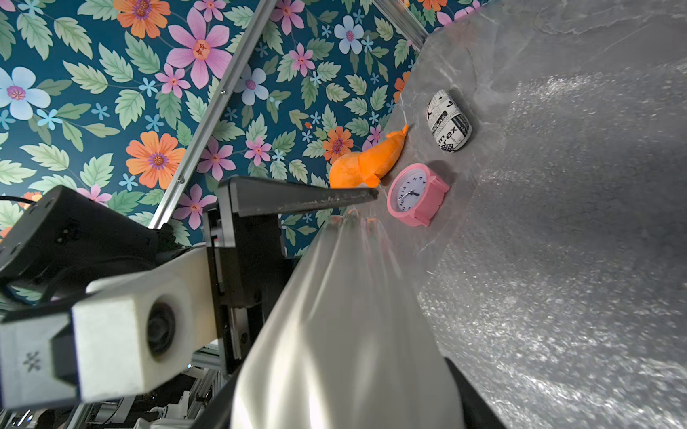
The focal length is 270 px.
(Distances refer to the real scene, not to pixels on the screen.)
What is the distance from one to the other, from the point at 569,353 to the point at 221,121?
2.406 ft

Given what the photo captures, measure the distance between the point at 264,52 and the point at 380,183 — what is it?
414mm

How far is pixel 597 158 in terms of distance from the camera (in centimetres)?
31.5

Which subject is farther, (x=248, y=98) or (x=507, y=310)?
(x=248, y=98)

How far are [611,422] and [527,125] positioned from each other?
33.6cm

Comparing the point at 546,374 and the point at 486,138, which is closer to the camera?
the point at 546,374

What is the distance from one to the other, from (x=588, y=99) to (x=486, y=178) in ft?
0.464

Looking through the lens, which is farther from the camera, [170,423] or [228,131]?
[228,131]

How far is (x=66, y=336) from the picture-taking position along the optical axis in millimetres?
84

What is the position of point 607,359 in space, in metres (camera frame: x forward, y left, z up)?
(0.243, -0.233, -0.120)

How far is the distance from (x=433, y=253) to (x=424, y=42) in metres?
0.607

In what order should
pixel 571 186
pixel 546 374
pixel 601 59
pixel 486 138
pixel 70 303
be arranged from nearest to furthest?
pixel 70 303 < pixel 546 374 < pixel 571 186 < pixel 601 59 < pixel 486 138

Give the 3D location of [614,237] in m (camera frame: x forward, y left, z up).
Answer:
(0.274, -0.267, -0.022)

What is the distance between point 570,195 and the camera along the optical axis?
0.321 meters

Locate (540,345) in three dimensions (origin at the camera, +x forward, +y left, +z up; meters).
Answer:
(0.285, -0.204, -0.128)

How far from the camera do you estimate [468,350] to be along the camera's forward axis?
34.1 centimetres

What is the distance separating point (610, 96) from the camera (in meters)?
0.330

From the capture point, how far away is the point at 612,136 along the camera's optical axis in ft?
1.020

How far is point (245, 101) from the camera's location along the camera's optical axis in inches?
26.46

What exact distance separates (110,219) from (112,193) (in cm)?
54.3

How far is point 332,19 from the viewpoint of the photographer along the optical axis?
71.6 centimetres

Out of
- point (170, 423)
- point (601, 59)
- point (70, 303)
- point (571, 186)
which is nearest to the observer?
point (170, 423)

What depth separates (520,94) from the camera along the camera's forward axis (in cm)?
43.5
